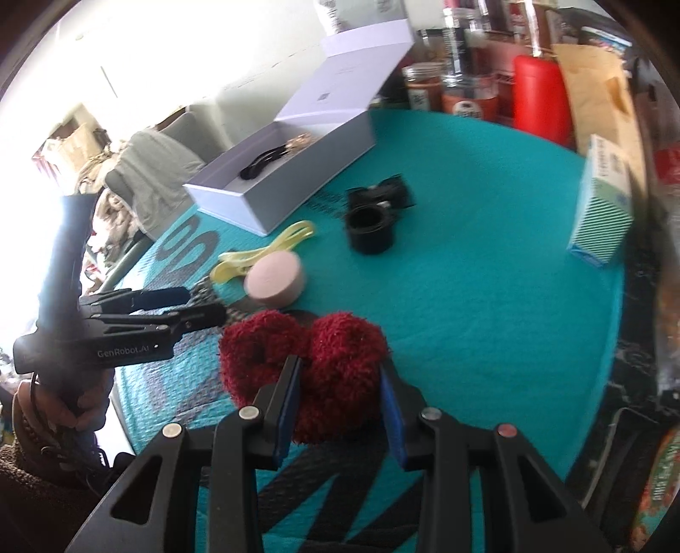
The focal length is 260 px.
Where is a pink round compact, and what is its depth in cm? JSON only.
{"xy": [275, 281], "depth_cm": 20.5}
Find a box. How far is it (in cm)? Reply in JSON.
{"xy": [329, 106], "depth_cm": 35.2}
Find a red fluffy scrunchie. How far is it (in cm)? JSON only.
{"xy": [343, 348], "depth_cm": 11.8}
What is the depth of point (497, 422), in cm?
11.8
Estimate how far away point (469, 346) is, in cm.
15.3
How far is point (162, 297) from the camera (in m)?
0.21
